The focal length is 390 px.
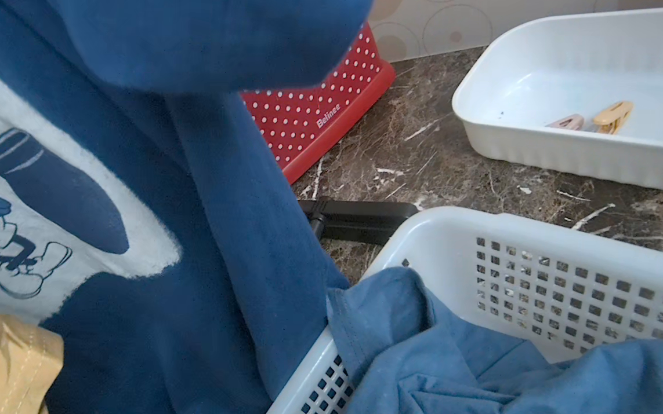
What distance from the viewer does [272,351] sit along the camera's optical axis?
0.265 m

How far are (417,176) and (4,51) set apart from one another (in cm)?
45.5

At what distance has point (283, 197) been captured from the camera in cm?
24.8

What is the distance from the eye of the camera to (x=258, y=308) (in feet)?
0.808

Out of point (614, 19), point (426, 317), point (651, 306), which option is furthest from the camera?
point (614, 19)

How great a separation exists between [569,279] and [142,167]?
0.287 m

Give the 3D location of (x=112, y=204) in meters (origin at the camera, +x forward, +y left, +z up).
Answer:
(0.208, 0.130, 0.002)

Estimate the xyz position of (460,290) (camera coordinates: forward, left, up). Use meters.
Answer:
(0.372, -0.106, -0.069)

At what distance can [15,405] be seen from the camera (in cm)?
14.2

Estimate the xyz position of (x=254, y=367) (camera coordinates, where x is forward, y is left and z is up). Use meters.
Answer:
(0.274, 0.057, -0.109)

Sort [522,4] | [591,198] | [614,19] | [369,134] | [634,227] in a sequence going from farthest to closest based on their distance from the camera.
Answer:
[522,4] → [369,134] → [614,19] → [591,198] → [634,227]

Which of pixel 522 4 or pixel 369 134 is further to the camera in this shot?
pixel 522 4

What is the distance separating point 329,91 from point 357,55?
0.209 ft

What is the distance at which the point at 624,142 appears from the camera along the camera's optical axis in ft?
1.238

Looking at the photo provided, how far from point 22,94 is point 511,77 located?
1.757 ft

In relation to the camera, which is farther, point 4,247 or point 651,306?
point 651,306

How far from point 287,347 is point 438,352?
107 mm

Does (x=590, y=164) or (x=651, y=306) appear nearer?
(x=651, y=306)

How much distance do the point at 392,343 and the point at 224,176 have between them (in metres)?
0.182

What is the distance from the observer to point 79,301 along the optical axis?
0.738ft

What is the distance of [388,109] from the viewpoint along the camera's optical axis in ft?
2.082

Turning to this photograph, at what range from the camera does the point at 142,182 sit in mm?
213

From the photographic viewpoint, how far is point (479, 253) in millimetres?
342
